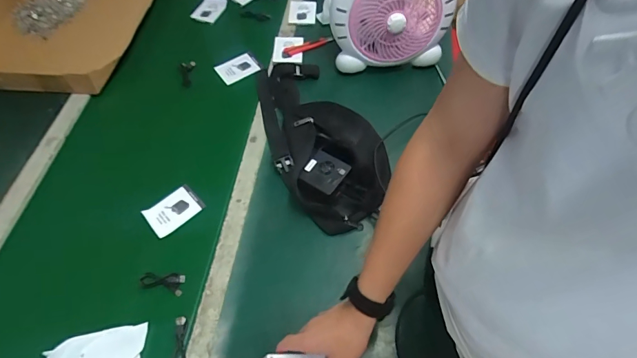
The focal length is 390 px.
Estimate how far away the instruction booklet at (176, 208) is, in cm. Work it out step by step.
Opposite edges: (150, 226), (196, 196)
Real size ≈ 10.7 cm
Size in pixels = √((196 - 150)² + (226 - 196)²) = 55 px
Depth = focal length × real size / size in pixels = 390 × 10.7 / 55 = 75.9 cm
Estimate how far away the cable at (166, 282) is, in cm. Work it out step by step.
Opposite edges: (139, 281), (182, 291)
Real size ≈ 7.5 cm
Size in pixels = √((182 - 139)² + (291 - 281)²) = 44 px
Depth = focal length × real size / size in pixels = 390 × 7.5 / 44 = 66.5 cm
